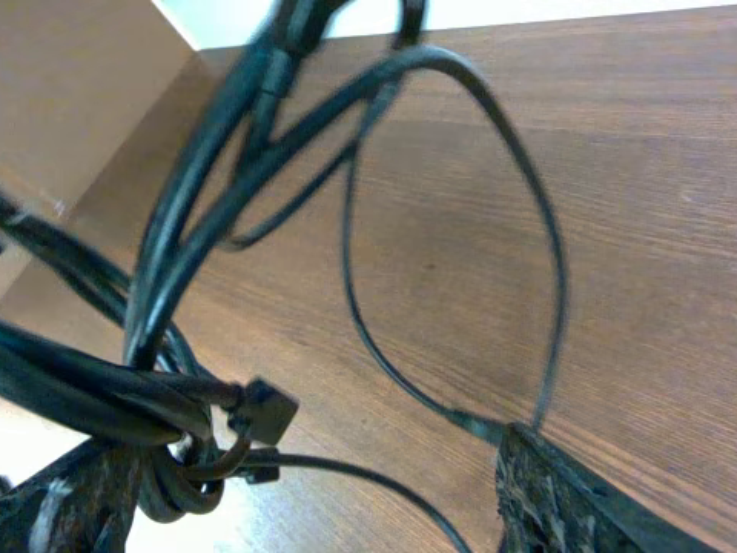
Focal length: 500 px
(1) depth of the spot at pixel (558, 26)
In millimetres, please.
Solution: about 526 millimeters
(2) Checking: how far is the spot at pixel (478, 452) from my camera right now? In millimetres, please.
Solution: about 346 millimeters
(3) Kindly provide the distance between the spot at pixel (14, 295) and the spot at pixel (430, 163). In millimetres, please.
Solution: about 747 millimeters
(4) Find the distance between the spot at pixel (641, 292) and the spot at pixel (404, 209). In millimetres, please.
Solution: about 217 millimeters
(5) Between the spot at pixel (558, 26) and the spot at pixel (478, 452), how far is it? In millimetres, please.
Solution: about 432 millimeters
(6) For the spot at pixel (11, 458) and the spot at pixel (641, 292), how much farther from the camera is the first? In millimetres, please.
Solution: about 224 millimeters
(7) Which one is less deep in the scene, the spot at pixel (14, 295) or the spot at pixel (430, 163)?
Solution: the spot at pixel (430, 163)
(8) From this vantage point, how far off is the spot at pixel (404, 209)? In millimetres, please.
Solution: about 493 millimeters
